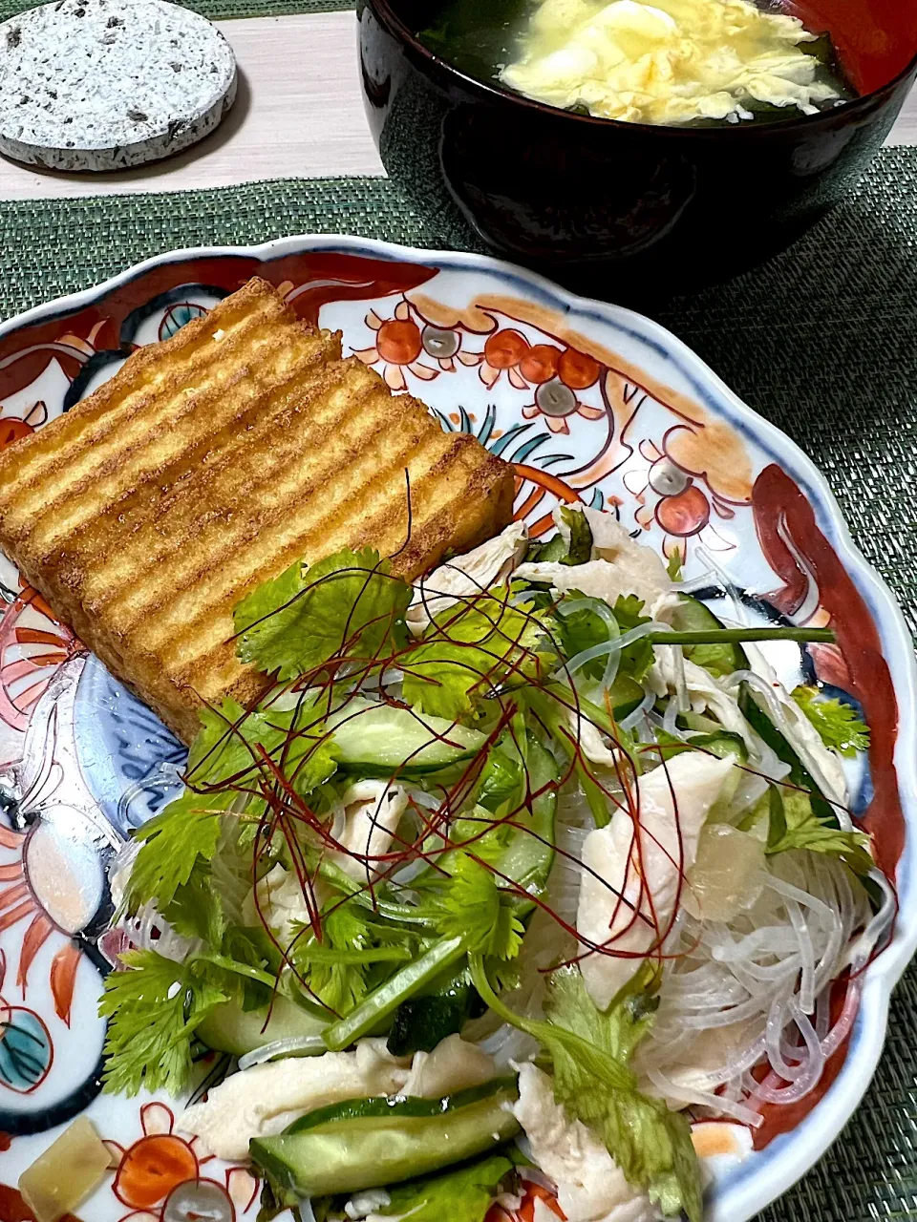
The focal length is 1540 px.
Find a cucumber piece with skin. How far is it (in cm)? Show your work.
Position in the image: (384, 1143)
Opposite edges: (262, 1169), (514, 1116)
Size in pixels = √((514 - 262)² + (1169 - 1116)²) = 258 px
Actual size ≈ 5.0 cm
Distance = focal length · actual size / size in pixels = 1540 · 5.0 / 258 = 29.8 cm
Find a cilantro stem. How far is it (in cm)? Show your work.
Position in the image: (737, 637)
Opposite edges: (645, 640), (833, 634)
Size in pixels = √((833 - 645)² + (640 - 634)²) = 188 px
Actual size ≈ 4.2 cm
Distance = focal length · actual size / size in pixels = 1540 · 4.2 / 188 = 34.4 cm
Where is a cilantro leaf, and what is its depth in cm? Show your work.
Position in the image: (322, 614)
Opposite edges: (237, 642), (410, 587)
Size in pixels = √((410 - 237)² + (642 - 587)²) = 182 px
Actual size ≈ 4.1 cm
Distance = focal length · actual size / size in pixels = 1540 · 4.1 / 182 = 34.7 cm
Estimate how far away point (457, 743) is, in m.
0.33
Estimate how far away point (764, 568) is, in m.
0.39
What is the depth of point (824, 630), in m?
0.36
